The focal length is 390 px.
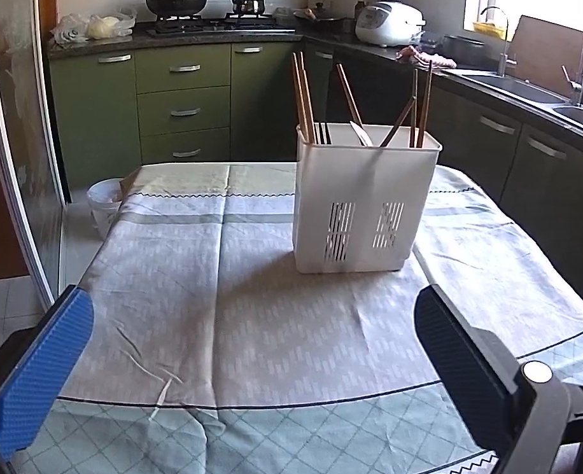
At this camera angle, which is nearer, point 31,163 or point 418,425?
point 418,425

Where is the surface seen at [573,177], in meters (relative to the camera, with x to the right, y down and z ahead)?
(0.744, -0.123, 0.822)

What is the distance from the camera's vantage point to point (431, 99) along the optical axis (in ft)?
3.999

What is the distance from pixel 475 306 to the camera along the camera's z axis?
1.340 feet

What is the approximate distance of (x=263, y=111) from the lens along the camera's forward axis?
198.1 cm

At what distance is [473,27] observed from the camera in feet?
4.937

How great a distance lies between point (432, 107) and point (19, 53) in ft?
4.596

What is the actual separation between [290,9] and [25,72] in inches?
66.53

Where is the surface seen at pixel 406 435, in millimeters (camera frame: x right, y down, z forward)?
(96, 165, 283)

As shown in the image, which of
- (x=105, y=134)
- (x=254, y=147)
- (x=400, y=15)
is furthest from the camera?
(x=254, y=147)

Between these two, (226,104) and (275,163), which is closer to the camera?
(275,163)

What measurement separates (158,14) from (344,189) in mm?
1817

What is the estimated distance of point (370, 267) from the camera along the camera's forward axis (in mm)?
449

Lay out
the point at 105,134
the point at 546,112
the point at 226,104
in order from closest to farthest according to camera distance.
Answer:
the point at 546,112
the point at 105,134
the point at 226,104

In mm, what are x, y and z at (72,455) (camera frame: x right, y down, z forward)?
(-158, 176, 232)

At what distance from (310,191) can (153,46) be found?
1543mm

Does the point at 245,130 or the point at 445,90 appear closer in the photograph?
the point at 445,90

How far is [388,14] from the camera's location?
1.508 meters

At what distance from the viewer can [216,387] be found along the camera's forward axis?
313 mm

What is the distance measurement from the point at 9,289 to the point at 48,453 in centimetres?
136.7

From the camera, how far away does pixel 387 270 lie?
457 millimetres

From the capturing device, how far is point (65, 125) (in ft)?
5.084

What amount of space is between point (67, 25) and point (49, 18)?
14.4cm
